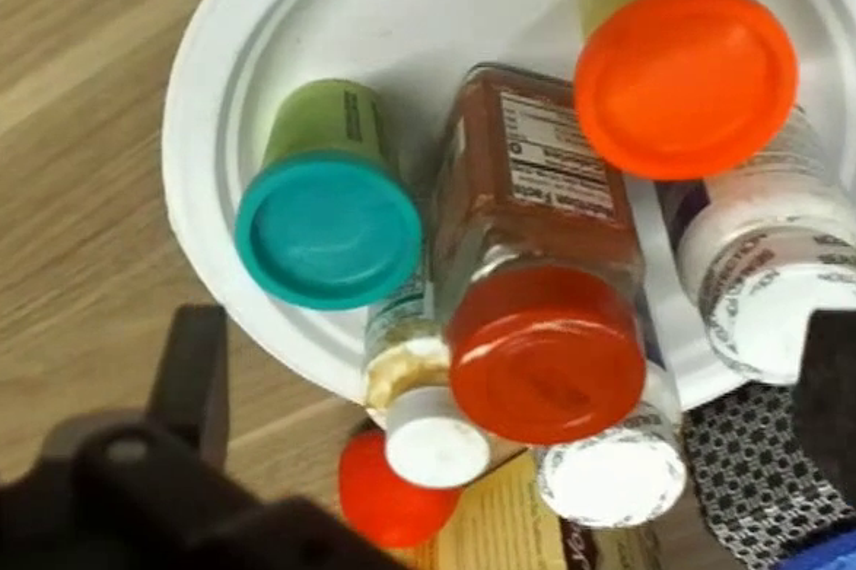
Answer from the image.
The span of the teal-lidded tub at [328, 231] from edge to edge is 4.6 cm.
The range from the camera to the teal-lidded tub at [328, 231] is 29.2 cm.
The straight-line distance between the teal-lidded tub at [328, 231] and the orange-lidded tub at [686, 80] is 10.0 cm.
The orange-lidded tub at [686, 80] is at a depth of 25.3 cm.
